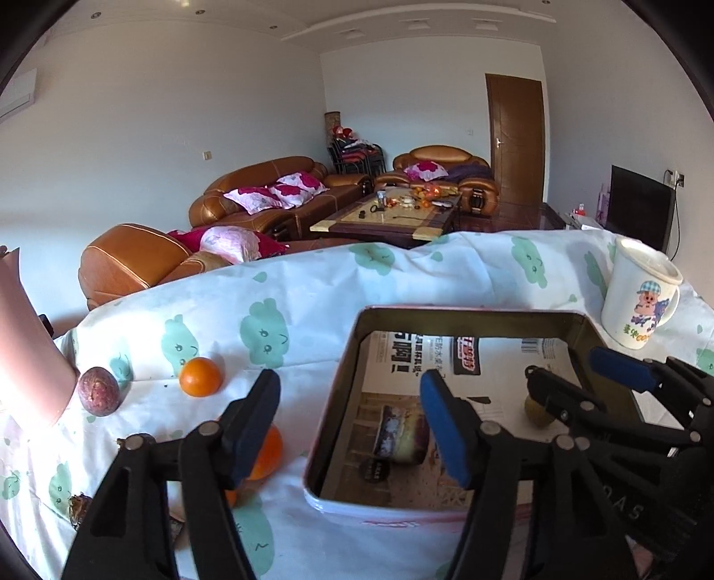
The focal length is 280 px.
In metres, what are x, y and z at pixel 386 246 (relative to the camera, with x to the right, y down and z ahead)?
(0.039, -0.061, 0.282)

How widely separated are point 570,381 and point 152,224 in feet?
8.681

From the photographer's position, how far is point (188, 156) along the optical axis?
199.5 centimetres

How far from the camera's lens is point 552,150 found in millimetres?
2688

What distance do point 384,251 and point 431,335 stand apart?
0.318ft

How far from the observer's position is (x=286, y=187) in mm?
2493

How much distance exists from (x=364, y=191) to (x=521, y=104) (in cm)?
289.1

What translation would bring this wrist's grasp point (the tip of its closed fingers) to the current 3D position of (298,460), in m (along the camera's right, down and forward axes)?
(-0.033, 0.067, 0.025)

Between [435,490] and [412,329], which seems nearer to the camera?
[435,490]

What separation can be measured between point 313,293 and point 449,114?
432.9cm

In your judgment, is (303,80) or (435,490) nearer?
(435,490)

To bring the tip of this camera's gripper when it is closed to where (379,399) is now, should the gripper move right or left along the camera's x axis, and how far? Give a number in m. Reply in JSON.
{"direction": "right", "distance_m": 0.023}

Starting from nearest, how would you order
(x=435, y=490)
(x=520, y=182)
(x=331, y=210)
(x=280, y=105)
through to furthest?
(x=435, y=490), (x=331, y=210), (x=280, y=105), (x=520, y=182)

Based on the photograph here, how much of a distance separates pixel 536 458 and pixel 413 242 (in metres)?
1.393

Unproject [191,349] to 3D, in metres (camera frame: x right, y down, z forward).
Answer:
(-0.153, 0.043, 0.231)

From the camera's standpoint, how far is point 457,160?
124.69 inches

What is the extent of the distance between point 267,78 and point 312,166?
145.0cm

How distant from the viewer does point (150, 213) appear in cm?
180.5

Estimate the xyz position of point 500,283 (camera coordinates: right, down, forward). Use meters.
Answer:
(0.150, -0.021, 0.242)

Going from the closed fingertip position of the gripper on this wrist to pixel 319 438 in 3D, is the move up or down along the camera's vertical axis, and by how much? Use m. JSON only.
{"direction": "down", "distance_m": 0.031}

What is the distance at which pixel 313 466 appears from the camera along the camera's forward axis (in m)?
0.114

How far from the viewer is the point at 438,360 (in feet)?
0.690

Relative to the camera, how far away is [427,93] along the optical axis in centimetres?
306.5

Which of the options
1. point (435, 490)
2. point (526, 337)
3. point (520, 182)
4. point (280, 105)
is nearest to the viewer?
point (435, 490)

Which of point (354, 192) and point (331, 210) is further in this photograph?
point (354, 192)

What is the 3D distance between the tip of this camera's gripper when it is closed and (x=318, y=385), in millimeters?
89

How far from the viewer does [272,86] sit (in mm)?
2633
